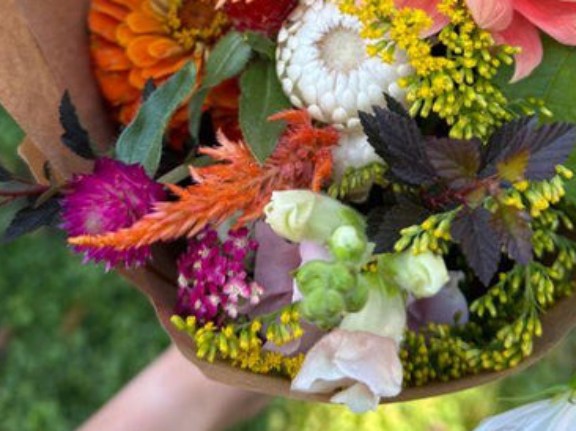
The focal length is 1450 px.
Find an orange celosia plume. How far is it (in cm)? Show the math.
Position in the image: (233, 184)
Opposite edges: (73, 244), (337, 134)
Span in pixels = sqrt((337 - 73)^2 + (244 - 134)^2) = 286 px
True span: about 9.7 cm
Depth = focal length * true span / span in pixels = 1450 * 9.7 / 286 = 49.2 cm
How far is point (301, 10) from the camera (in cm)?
53.1
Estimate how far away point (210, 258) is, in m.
0.503
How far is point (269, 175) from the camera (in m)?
0.496
